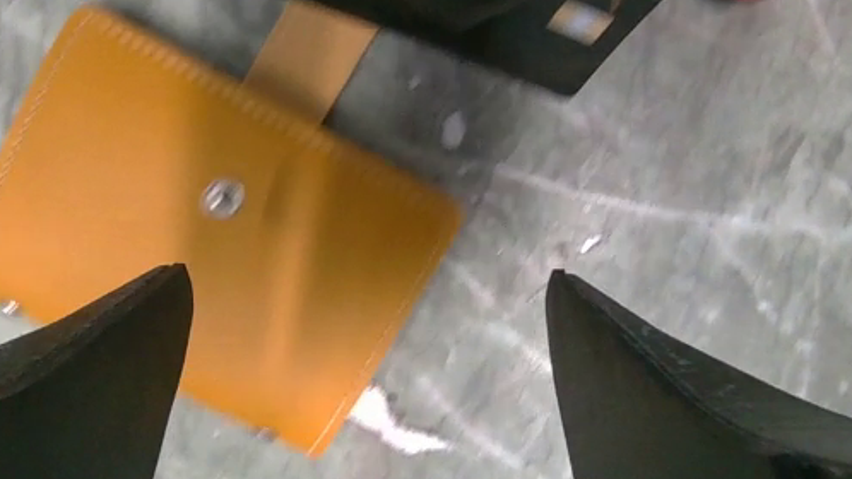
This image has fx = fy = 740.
forward gap from the gripper tips along the gripper's pointing direction to the orange leather-like booklet card holder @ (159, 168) - 1.3 inches
the orange leather-like booklet card holder side relative to gripper (left/right) - Left
